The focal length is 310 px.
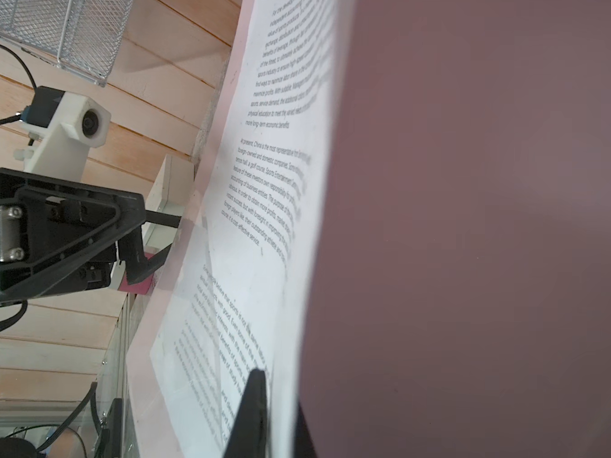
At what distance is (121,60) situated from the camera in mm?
413

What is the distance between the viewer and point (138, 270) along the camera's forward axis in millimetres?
245

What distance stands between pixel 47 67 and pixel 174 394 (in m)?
0.467

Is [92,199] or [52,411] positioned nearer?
[92,199]

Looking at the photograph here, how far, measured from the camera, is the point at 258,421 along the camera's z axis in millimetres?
72

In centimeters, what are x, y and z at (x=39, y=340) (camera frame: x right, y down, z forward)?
(-51.1, 20.2, 52.5)

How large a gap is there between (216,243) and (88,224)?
74 millimetres

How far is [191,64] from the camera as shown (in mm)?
460

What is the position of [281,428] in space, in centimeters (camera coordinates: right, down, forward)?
(-0.6, 4.2, 7.1)

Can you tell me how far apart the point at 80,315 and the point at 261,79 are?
608mm

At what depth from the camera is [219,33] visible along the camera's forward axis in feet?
1.512

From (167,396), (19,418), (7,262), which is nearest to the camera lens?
(7,262)

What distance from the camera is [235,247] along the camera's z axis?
159 mm

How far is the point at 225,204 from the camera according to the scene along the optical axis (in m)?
0.173

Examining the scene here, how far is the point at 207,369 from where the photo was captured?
5.82 inches

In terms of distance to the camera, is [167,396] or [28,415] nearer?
[167,396]

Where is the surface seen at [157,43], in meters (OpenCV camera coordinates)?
(-0.229, -0.269, 0.425)

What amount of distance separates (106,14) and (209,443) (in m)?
0.415

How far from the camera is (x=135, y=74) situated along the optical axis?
42.8 cm

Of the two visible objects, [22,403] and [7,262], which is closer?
[7,262]

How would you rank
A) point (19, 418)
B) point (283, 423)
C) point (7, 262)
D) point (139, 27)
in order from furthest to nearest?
point (19, 418) → point (139, 27) → point (7, 262) → point (283, 423)

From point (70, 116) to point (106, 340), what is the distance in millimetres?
556

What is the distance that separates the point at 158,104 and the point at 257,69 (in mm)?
371
